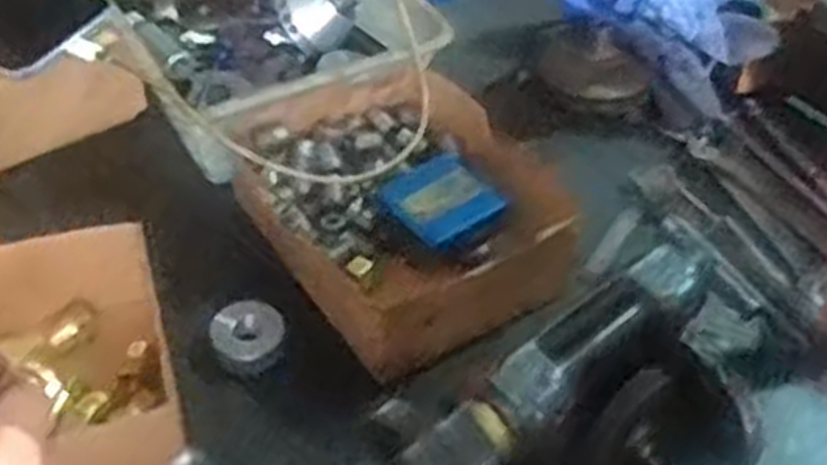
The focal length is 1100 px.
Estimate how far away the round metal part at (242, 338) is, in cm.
54.5
